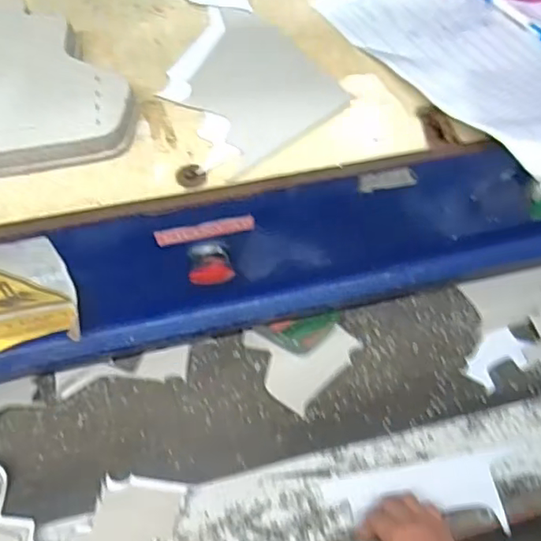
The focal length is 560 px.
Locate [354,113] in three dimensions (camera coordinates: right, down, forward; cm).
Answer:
(7.4, -13.6, 49.1)

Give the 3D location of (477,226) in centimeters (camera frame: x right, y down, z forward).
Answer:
(22.0, -4.6, 58.2)

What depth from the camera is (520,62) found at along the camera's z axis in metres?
0.52

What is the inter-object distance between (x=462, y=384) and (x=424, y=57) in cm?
36.4

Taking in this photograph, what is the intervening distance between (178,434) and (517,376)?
0.40 m

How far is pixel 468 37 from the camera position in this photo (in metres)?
0.54

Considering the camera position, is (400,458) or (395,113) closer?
(395,113)

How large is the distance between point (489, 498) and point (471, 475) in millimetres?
30

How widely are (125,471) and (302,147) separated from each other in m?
0.39

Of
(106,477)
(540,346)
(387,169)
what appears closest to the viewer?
(387,169)

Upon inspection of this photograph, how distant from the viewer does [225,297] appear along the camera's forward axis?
0.60 m

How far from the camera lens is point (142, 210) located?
1.426 ft

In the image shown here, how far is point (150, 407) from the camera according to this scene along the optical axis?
0.64 meters

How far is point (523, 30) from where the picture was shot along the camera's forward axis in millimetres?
545

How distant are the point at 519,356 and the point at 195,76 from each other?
0.48m

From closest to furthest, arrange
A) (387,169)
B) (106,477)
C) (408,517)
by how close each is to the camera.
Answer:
(387,169) → (408,517) → (106,477)

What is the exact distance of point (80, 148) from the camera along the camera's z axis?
1.457 ft

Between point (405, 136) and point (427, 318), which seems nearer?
point (405, 136)

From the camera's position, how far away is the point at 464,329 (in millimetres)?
675

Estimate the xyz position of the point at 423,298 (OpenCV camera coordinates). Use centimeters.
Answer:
(19.5, 3.6, 69.7)

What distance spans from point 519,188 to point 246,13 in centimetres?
31.3

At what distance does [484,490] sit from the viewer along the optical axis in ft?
1.93

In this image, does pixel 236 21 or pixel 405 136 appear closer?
pixel 405 136
